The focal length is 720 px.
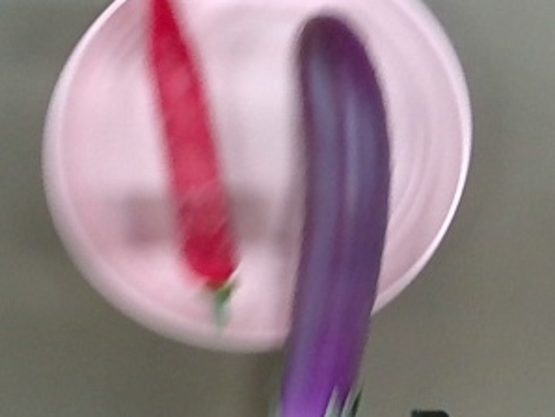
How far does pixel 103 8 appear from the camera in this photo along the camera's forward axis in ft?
1.088

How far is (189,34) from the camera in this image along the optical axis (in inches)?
13.04

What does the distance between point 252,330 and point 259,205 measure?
0.066 meters

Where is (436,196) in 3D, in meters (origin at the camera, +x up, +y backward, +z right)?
(0.007, -0.365, 0.079)

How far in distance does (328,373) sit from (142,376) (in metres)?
0.120

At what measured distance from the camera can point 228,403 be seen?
1.381 ft

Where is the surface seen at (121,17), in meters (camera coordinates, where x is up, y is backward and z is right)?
(0.084, -0.311, -0.069)

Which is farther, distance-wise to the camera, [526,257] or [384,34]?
[526,257]

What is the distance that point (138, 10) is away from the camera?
1.024 ft

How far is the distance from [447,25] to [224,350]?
21.1 cm

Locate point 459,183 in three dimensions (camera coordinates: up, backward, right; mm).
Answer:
(13, -357, 88)

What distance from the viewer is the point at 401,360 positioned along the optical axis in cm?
42.4

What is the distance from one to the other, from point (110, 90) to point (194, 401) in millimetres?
189

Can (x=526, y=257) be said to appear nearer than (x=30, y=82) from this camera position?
No

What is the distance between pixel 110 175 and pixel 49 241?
0.055 metres

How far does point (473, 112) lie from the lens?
14.75 inches

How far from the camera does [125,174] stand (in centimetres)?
35.0

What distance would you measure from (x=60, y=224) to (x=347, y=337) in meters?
0.155

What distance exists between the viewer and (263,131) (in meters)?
0.357

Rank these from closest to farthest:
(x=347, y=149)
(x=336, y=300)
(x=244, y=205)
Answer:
(x=347, y=149), (x=336, y=300), (x=244, y=205)

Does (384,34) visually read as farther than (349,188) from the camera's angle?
Yes

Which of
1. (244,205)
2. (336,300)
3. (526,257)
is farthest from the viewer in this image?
(526,257)

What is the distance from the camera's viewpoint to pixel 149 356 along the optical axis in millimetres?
404
